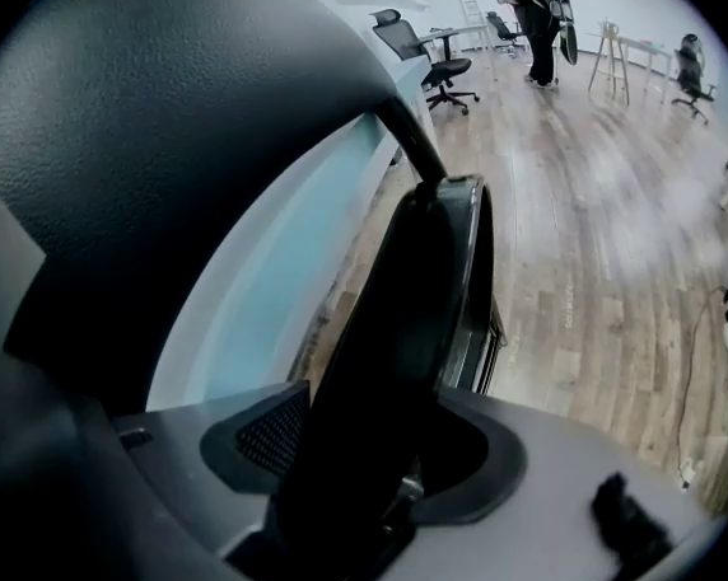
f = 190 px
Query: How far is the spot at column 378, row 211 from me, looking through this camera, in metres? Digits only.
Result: 1.223
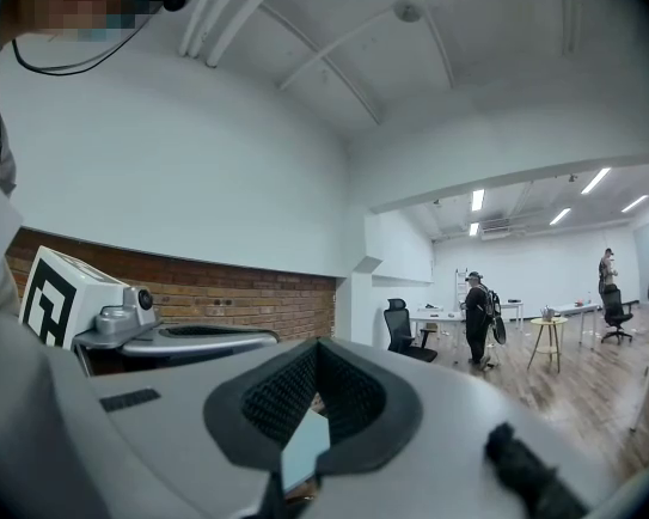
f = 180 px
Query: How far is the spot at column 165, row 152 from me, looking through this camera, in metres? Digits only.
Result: 0.660
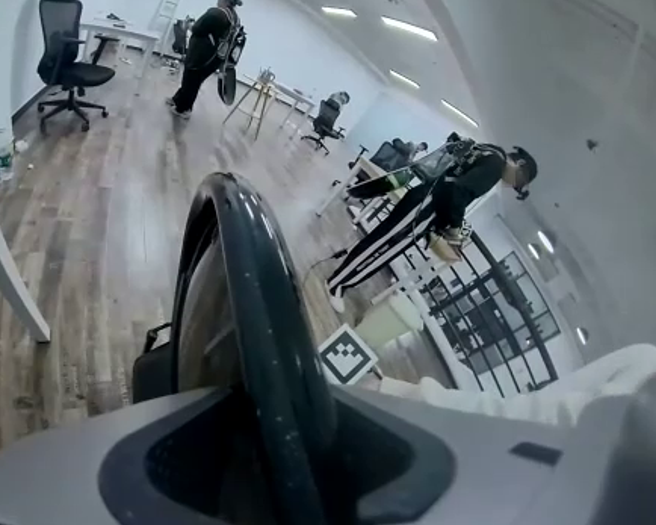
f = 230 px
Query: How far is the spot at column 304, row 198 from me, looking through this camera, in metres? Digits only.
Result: 2.611
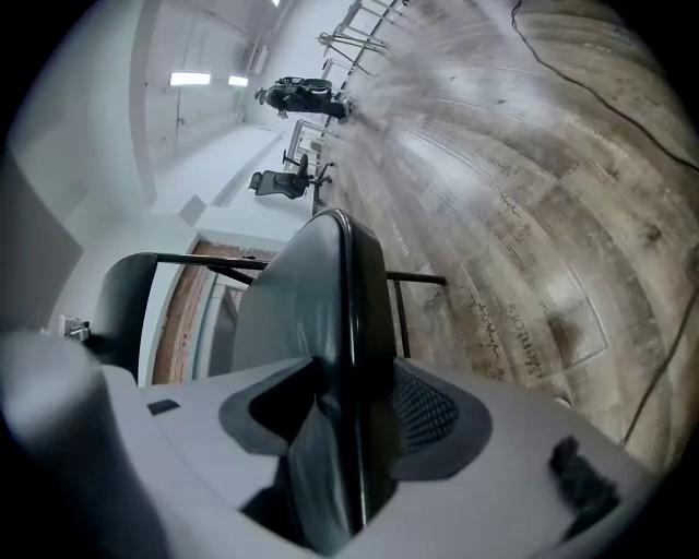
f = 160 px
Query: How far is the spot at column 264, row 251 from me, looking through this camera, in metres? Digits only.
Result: 1.810
